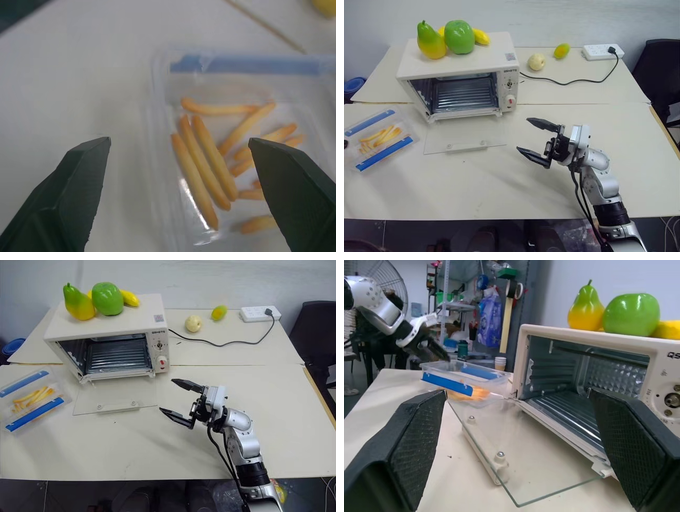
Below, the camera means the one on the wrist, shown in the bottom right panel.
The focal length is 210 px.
(1) Point (459, 379) closer than point (600, 397)? Return JSON.
Solution: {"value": false}
(2) Checking: how far is point (476, 402) from my camera right now, in cm? No need to be exact. Return JSON.
Solution: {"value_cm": 48}
(3) If I drew a straight line from point (600, 397) to point (459, 379), how long would it be, in cm? No need to be exact. Return JSON.
Solution: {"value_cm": 38}
(4) How far off is point (650, 298) from whoever took this picture, in cm? No need to be exact. Return JSON.
Solution: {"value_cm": 32}
(5) What depth would a depth sensor at the camera report for point (391, 400), in cm? No need to be exact. Return JSON.
Solution: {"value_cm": 46}
(6) How far away from the viewer does point (416, 353) sit, in cm? No need to be exact. Return JSON.
Solution: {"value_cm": 51}
(7) From this vantage point, how far off is point (594, 377), in cm? No need to be exact. Return JSON.
Solution: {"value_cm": 50}
(8) I need the actual distance from point (416, 353) to point (650, 298), not the on-screen one. Use cm. No need to be exact. Return JSON.
Solution: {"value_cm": 49}
